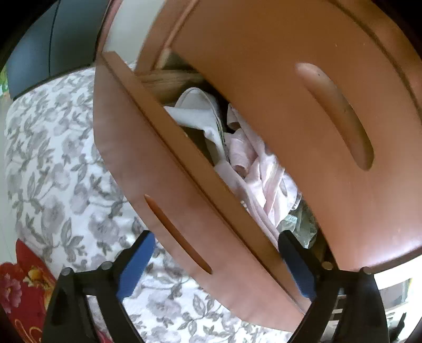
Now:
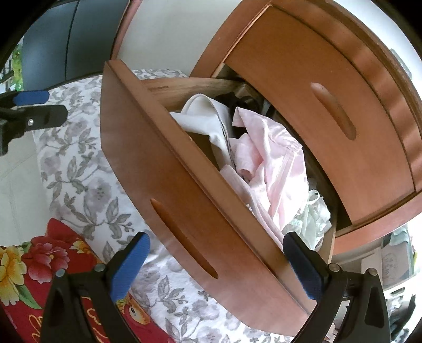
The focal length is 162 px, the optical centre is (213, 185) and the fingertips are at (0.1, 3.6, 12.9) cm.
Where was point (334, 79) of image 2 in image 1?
[339, 58]
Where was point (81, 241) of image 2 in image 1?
[35, 270]
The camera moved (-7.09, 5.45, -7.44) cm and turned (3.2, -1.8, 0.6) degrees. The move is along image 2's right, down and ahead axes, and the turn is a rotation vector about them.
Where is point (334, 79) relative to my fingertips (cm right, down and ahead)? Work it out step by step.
In image 1: (339, 58)
Lens distortion: too large to triangulate
Estimated depth ~ 14.0 cm
Right of the camera ~ 16.7 cm
Down from the camera ~ -14.8 cm
From the fingertips = (right, down, depth) - fingertips = (16.7, -14.8, 14.0) - (0.1, 3.6, 12.9) = (16.6, -18.4, 1.1) cm
Would closing now pinch that exact spot? no
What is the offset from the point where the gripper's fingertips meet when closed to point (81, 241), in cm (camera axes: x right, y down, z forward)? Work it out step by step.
In image 1: (35, 270)
Lens distortion: too large to triangulate
Estimated depth ~ 17.2 cm
Right of the camera ~ -19.8 cm
Down from the camera ~ 8.4 cm
From the fingertips = (right, down, depth) - fingertips = (-19.8, 8.4, 17.2) - (0.1, 3.6, 12.9) = (-19.9, 4.8, 4.3) cm
Would closing now pinch that exact spot? no
